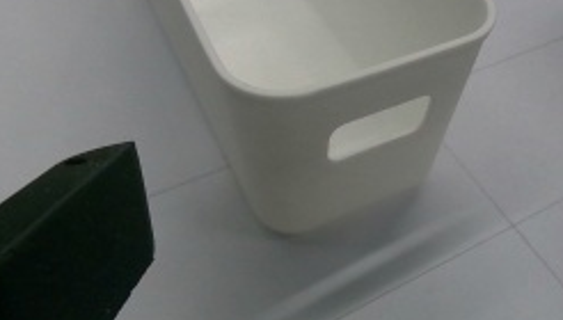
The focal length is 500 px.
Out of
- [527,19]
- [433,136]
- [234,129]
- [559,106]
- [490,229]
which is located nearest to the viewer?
[234,129]

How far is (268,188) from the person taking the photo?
190 millimetres

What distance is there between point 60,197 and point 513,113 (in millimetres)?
247

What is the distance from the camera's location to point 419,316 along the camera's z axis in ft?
0.640

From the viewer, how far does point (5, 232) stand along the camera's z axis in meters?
0.067

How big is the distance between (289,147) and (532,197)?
135 millimetres

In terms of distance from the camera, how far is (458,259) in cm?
21.0

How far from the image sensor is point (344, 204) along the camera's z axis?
21.1 centimetres

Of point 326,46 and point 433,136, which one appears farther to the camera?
point 326,46

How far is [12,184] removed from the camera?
24.9 cm

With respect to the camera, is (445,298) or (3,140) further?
(3,140)

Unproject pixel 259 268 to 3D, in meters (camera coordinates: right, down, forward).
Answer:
(-0.009, 0.047, 0.214)

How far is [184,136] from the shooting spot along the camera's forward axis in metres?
0.263

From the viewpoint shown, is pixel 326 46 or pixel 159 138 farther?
pixel 326 46

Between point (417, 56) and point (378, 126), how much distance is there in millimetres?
107

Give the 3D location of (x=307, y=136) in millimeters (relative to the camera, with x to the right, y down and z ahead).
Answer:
(9, -8, 162)

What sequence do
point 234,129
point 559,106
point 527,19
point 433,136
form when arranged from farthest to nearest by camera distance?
point 527,19 > point 559,106 > point 433,136 > point 234,129

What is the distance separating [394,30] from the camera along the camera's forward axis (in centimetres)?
23.5

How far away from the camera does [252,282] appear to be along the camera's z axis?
0.689 feet

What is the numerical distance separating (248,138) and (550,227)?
0.489 ft

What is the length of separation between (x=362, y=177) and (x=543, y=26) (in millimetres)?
194

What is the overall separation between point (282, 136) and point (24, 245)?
10.1 cm

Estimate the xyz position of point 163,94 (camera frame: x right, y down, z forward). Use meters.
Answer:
(-0.061, -0.034, 0.281)
